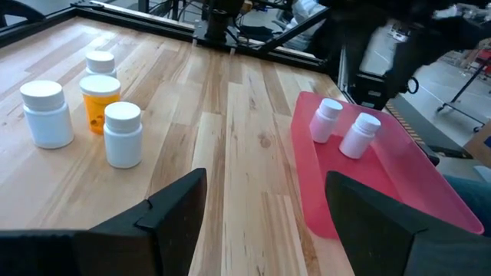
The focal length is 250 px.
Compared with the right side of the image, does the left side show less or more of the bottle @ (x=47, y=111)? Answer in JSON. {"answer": "more"}
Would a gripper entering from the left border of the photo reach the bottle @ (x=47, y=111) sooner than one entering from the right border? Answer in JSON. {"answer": "yes"}
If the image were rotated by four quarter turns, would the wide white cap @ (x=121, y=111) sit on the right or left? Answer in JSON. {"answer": "left"}
